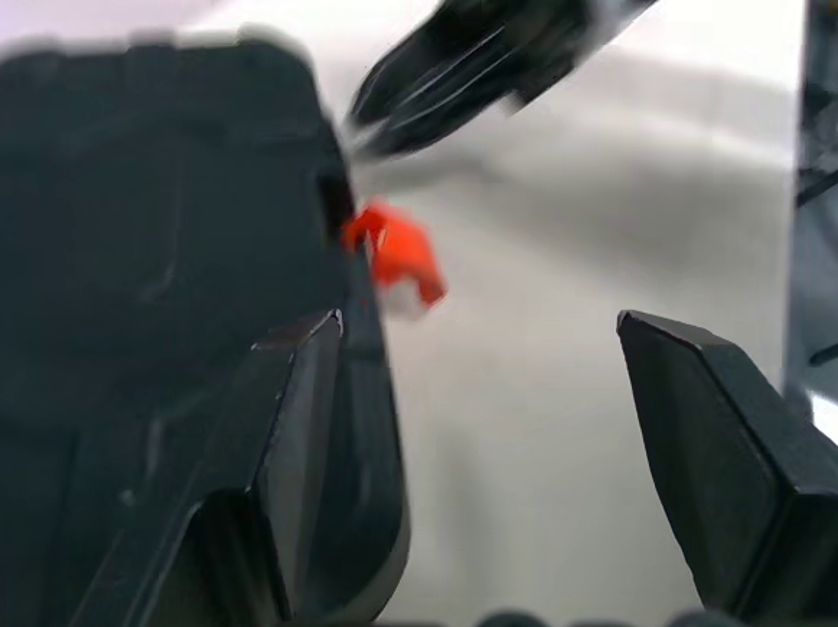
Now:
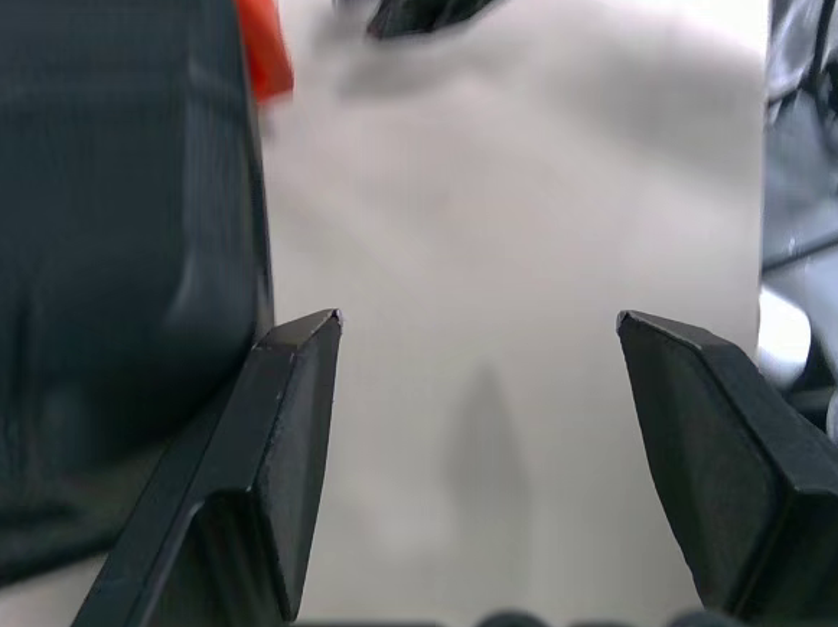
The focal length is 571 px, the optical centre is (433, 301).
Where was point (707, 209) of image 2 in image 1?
hidden
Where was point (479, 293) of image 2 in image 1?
[508, 439]
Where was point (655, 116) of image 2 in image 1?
[667, 255]
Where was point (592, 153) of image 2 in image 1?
[607, 301]
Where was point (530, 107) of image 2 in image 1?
[552, 266]
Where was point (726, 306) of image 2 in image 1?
hidden
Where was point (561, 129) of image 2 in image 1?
[580, 282]
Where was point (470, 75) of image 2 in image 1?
[502, 245]
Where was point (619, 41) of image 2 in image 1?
[635, 186]
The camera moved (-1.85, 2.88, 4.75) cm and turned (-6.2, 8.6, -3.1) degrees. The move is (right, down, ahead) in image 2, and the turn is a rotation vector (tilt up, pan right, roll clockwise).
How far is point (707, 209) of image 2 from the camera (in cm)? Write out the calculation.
Same point in image 1: hidden, so can't triangulate
Estimated depth ~ 20.1 cm
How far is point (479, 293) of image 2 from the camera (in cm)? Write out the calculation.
Same point in image 1: (508, 439)
Lens distortion: small
Corrected for the turn = (508, 439) rotated by (6.2, -8.6, 3.1) degrees = (415, 376)
Shift in y = 376 - 293 = 83 px
Pixels from centre = 376 - 301 = 75 px
Depth = (focal length * move down - pixels from centre * move ahead) / shift = (571 * 2.88 - 75 * 4.75) / 83 = (1644.48 - 356.25) / 83 = 1288.23 / 83 = 15.5 cm
